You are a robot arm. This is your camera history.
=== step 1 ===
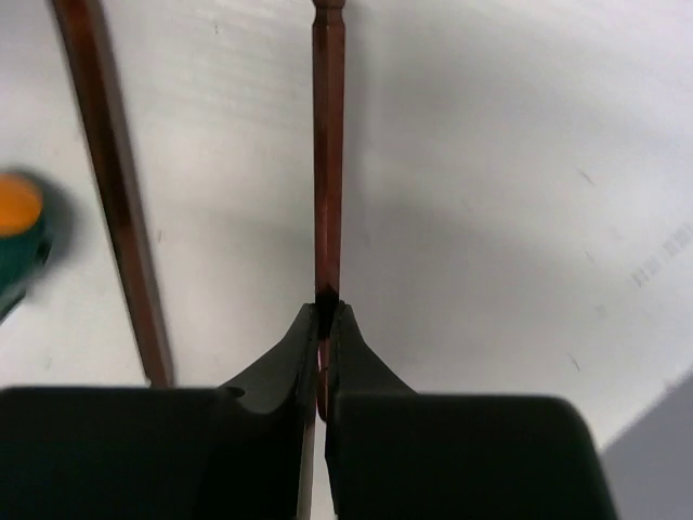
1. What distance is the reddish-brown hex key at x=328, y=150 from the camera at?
approx. 136 mm
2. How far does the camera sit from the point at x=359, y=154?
approx. 142 mm
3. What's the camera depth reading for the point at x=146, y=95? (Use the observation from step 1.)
approx. 132 mm
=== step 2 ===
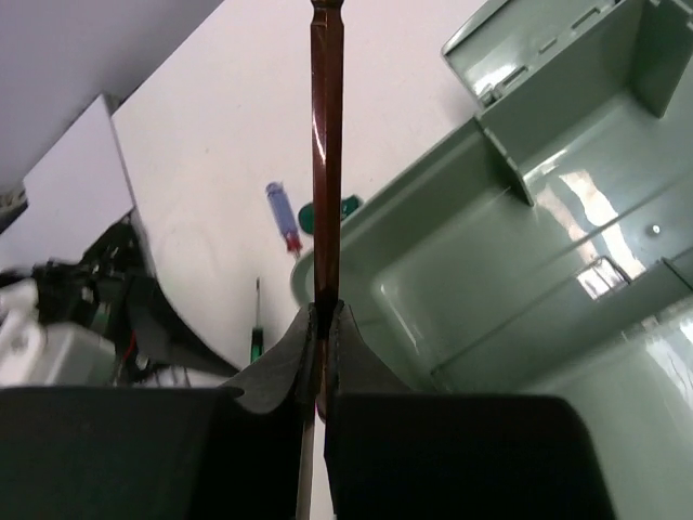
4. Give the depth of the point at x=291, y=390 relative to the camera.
approx. 77 mm
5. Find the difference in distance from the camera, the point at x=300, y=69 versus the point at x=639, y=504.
approx. 266 mm
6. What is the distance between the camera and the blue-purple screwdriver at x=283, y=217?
approx. 430 mm
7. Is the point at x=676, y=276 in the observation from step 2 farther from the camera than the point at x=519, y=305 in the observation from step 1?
yep
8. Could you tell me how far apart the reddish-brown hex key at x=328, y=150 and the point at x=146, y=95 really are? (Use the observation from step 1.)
approx. 60 mm
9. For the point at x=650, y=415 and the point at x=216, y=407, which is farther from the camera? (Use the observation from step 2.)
the point at x=650, y=415
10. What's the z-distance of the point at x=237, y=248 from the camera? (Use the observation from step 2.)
approx. 465 mm
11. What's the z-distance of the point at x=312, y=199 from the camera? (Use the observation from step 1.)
approx. 152 mm
